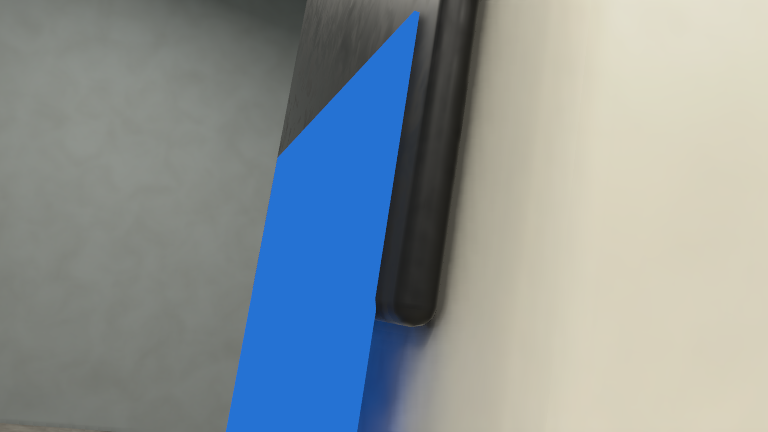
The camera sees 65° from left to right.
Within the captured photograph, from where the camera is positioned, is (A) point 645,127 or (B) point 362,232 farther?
(B) point 362,232

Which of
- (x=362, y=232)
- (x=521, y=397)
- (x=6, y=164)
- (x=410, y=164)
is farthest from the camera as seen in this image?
(x=6, y=164)

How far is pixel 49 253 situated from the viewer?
5.597m

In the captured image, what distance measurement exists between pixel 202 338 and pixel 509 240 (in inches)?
241.69

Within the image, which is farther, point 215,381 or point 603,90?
point 215,381

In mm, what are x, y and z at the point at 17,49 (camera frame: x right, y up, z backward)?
(-3476, 1579, -5674)

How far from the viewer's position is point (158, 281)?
5.898 metres

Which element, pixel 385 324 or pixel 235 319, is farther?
pixel 235 319

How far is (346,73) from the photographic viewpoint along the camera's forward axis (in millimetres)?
532

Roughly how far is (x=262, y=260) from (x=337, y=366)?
1.337 ft

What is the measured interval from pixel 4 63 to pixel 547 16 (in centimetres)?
660.7

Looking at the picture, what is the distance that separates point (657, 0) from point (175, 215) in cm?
615.2

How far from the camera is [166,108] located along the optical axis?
6086 millimetres

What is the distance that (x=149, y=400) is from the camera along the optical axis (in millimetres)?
5765

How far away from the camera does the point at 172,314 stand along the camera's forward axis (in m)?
5.912

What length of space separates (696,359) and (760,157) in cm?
10.5

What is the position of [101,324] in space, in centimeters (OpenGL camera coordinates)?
(-268.6, -103.1, -568.8)

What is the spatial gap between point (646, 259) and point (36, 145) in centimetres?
640.5

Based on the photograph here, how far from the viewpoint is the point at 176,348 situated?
589.4 centimetres

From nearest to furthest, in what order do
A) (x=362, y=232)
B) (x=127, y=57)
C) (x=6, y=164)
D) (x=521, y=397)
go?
1. (x=521, y=397)
2. (x=362, y=232)
3. (x=6, y=164)
4. (x=127, y=57)

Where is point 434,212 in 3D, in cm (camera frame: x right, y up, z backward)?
(2.7, 0.2, -31.6)

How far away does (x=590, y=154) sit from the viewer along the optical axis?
10.17 inches

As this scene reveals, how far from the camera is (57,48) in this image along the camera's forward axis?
19.007ft
